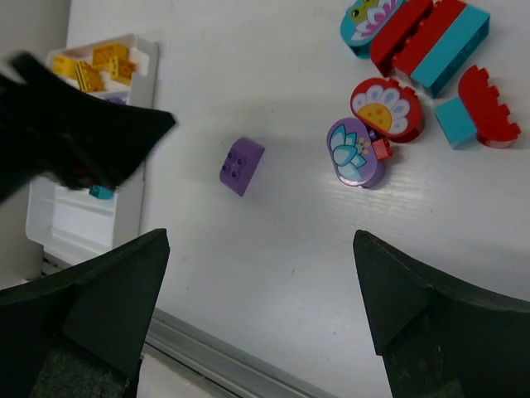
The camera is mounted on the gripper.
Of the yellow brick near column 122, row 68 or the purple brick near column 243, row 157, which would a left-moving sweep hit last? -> the yellow brick
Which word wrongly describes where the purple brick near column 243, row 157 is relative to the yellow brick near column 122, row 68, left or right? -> left
